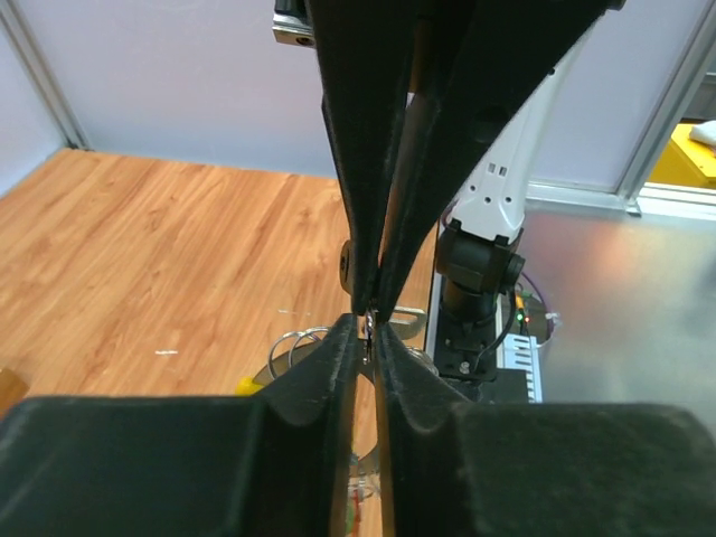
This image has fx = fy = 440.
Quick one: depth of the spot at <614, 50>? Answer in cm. 58.0 centimeters
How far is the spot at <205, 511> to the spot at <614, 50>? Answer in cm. 72.3 centimeters
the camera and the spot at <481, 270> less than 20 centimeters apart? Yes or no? no
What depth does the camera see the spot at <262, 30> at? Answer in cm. 65.2 centimeters
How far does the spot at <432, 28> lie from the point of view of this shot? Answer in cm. 8.4 centimeters
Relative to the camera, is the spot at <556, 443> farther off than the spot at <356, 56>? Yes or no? no
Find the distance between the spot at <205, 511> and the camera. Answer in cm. 2.9 centimeters
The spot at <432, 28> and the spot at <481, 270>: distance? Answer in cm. 37.0 centimeters
